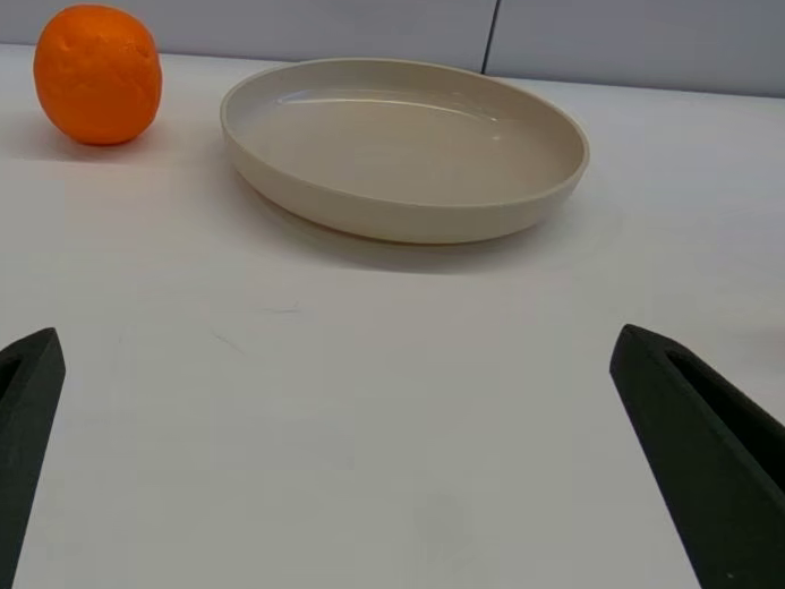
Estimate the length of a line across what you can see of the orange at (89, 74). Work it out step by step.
Actual size ≈ 7.1 cm
Opposite edges: (34, 74), (161, 74)
Size in pixels = 161 − 34 = 127 px
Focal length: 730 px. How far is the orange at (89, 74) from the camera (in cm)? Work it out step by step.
Depth = focal length × actual size ÷ size in pixels = 730 × 7.1 ÷ 127 = 40.8 cm
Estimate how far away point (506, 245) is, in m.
0.388
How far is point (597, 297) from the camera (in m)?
0.355
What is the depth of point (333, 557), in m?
0.235
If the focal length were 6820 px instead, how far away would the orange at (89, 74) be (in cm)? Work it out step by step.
Depth = focal length × actual size ÷ size in pixels = 6820 × 7.1 ÷ 127 = 381.3 cm
